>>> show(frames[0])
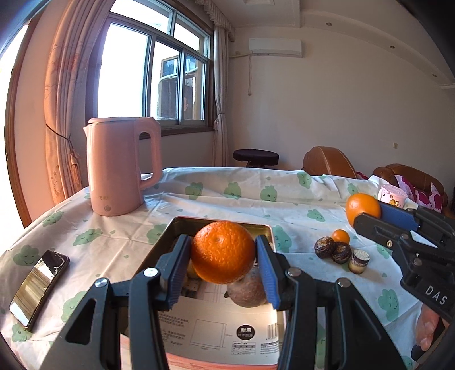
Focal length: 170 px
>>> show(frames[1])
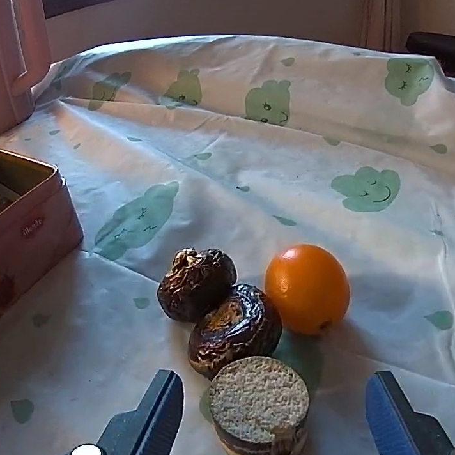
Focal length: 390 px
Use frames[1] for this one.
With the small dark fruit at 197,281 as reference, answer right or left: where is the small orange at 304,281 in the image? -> right
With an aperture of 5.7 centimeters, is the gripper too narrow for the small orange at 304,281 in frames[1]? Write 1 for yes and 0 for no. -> 0
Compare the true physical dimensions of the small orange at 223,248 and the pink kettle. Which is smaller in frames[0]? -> small orange
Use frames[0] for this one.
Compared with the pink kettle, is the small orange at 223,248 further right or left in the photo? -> right
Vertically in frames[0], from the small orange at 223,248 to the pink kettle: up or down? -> up
